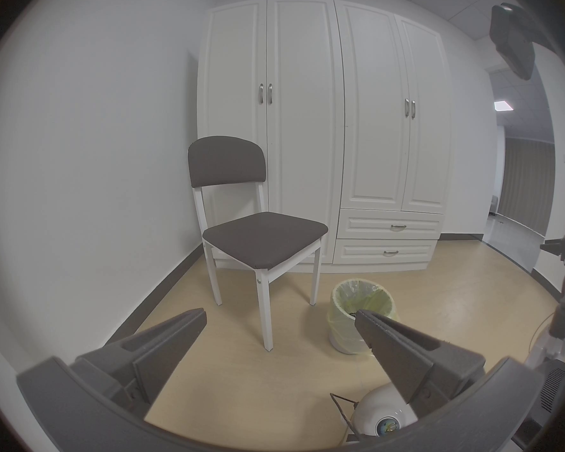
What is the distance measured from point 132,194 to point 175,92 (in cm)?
74.9

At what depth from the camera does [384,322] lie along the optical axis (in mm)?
68

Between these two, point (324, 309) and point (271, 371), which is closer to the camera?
point (271, 371)

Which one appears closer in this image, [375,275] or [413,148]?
[413,148]

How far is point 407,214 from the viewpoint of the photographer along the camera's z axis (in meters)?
0.88

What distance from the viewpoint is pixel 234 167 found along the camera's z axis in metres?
0.68

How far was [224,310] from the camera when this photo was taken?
752 mm

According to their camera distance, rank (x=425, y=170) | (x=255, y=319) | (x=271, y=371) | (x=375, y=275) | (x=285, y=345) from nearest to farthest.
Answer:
(x=271, y=371)
(x=285, y=345)
(x=255, y=319)
(x=425, y=170)
(x=375, y=275)

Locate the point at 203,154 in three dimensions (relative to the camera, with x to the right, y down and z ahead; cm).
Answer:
(-30.0, -27.7, 56.7)

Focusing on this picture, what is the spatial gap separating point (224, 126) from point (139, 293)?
3.209ft

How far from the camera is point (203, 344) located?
1.816 ft

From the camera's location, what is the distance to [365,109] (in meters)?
0.71

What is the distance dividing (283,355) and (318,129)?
1.04 m

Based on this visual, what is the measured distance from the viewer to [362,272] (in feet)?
3.43

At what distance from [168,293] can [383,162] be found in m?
1.46

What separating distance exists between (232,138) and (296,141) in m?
0.32

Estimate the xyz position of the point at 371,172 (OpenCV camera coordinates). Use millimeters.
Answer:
(490, -294, 821)

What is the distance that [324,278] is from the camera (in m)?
1.02

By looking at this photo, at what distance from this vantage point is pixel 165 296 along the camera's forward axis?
793 millimetres

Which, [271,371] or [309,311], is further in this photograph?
[309,311]

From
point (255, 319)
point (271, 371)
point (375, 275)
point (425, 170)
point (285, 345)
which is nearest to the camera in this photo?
point (271, 371)

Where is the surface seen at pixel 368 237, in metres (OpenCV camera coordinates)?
(0.531, 0.067, 0.946)

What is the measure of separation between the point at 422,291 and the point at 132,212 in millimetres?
1685
